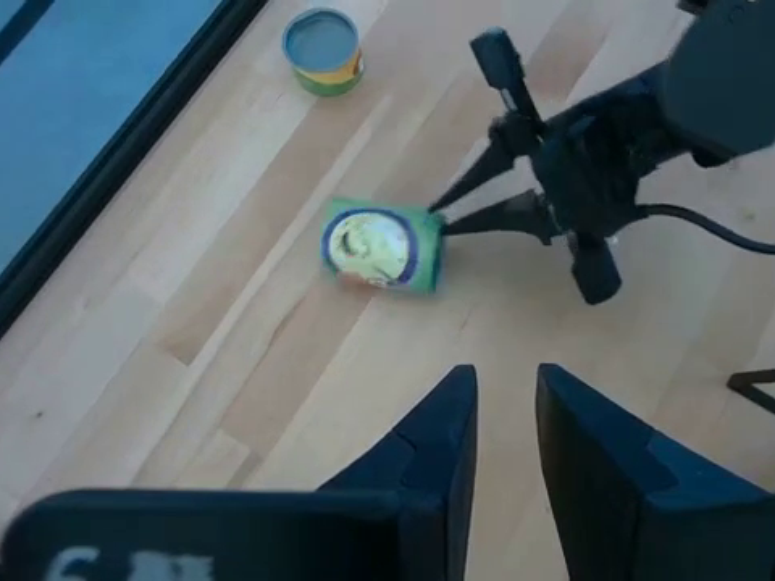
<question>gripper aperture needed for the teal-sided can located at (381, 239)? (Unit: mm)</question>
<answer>Around 61 mm.</answer>
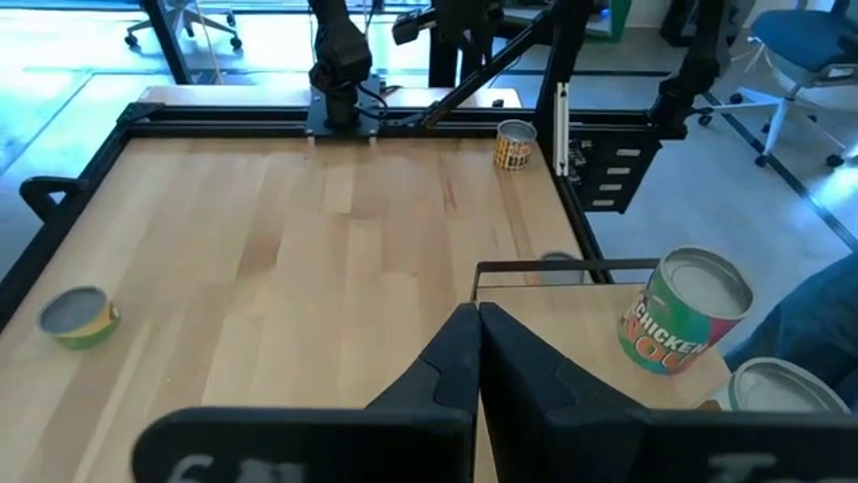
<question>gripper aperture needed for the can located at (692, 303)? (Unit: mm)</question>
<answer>Around 61 mm.</answer>
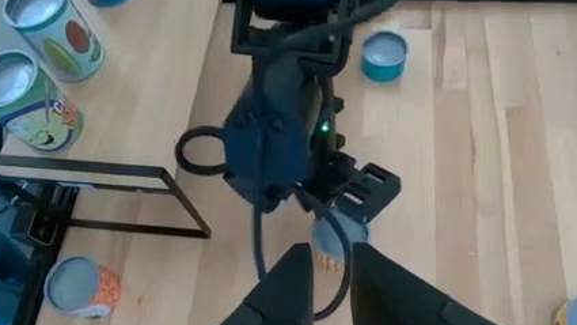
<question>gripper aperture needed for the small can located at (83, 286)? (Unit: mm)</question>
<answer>Around 81 mm.</answer>
